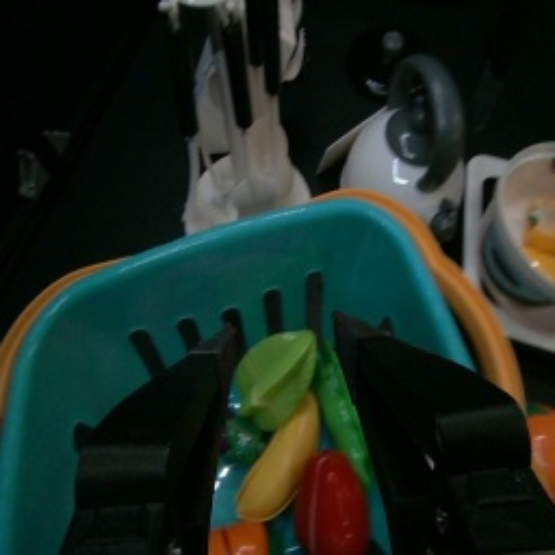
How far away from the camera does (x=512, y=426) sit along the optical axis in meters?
0.072

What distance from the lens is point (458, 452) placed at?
0.071 meters

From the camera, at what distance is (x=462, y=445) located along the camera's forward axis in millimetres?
71

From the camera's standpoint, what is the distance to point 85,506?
0.225 feet

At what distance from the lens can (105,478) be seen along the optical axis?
69mm

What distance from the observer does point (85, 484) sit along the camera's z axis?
68 mm

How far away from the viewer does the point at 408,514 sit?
0.099 metres

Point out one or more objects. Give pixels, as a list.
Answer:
- yellow-green ridged starfruit [278,373]
